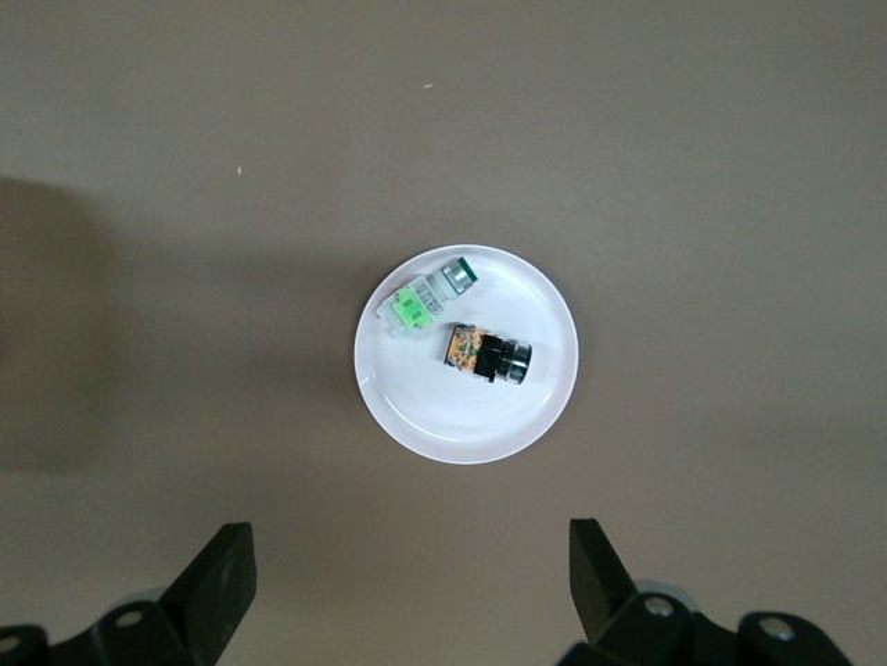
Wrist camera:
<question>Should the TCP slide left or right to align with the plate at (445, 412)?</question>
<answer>right</answer>
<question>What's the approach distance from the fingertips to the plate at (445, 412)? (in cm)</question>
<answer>approximately 30 cm</answer>
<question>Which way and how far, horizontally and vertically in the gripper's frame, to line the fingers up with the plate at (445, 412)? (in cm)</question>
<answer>1 cm right, 4 cm down</answer>
